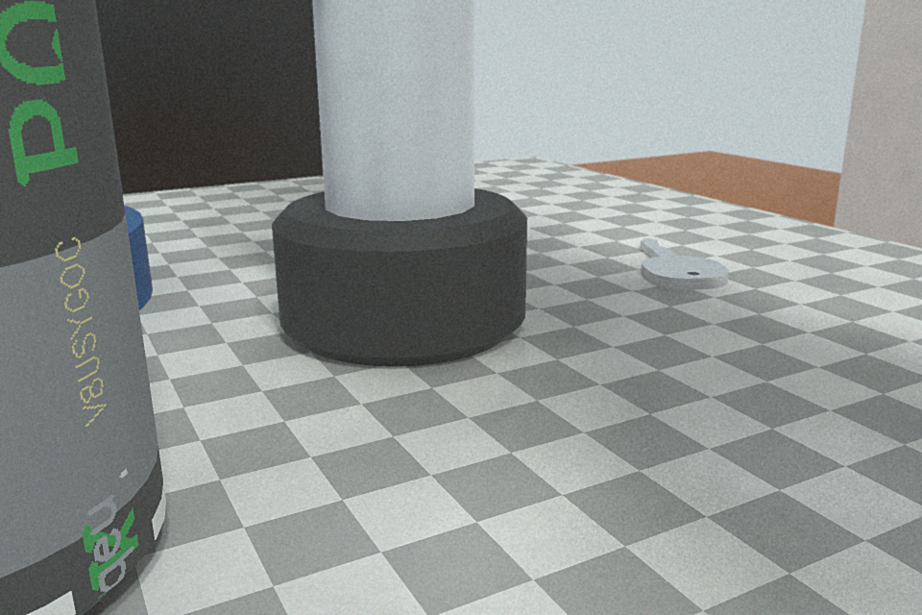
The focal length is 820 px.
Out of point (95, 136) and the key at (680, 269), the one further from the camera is the key at (680, 269).
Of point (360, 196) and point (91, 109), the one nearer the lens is point (91, 109).
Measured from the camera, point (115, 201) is 0.115 meters away.
